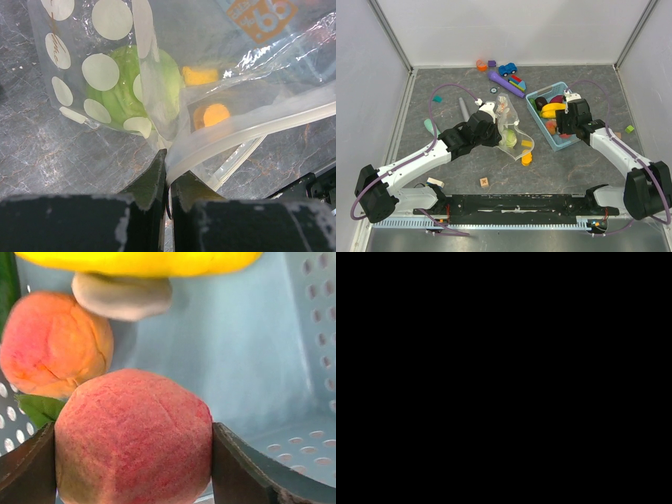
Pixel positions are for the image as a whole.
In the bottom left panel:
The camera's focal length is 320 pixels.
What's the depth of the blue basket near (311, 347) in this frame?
8.8 inches
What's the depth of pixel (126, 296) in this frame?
6.5 inches
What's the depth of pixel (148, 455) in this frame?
4.4 inches
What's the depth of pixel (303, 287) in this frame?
8.4 inches
